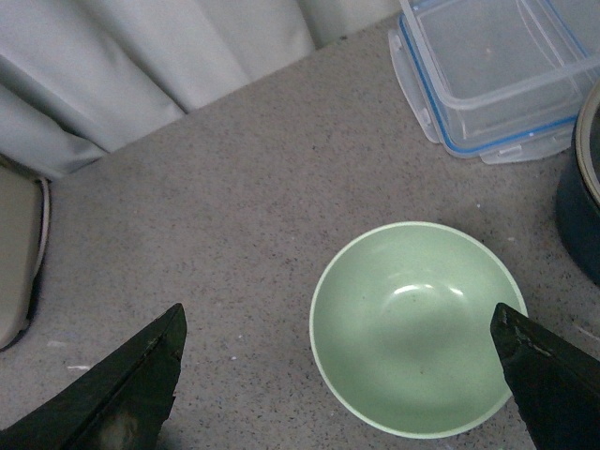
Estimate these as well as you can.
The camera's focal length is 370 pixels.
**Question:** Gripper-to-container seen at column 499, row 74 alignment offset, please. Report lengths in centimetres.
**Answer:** 17.3 centimeters right, then 2.4 centimeters up

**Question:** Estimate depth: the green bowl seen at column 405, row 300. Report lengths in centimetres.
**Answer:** approximately 28.9 centimeters

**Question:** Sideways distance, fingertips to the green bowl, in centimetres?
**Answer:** 7.3 centimeters right

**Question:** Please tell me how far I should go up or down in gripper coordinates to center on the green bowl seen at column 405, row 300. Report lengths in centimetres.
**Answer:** 12.2 centimeters down

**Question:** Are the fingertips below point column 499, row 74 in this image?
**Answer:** yes

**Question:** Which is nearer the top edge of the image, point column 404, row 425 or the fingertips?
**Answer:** the fingertips

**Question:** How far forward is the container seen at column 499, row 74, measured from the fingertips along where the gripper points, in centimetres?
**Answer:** approximately 29.0 centimeters

